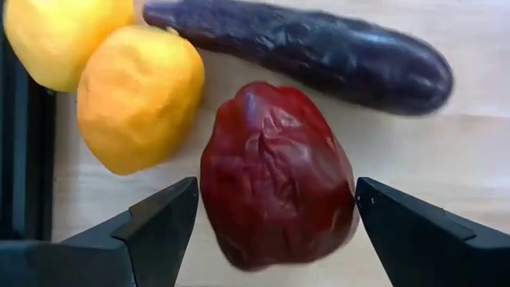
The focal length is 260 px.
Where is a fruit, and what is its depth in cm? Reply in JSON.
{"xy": [140, 86], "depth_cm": 11.8}
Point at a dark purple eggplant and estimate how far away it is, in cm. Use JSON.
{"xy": [363, 63], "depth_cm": 12.8}
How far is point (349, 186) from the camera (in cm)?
10.7
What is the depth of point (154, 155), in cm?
13.3
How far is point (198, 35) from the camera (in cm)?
14.4
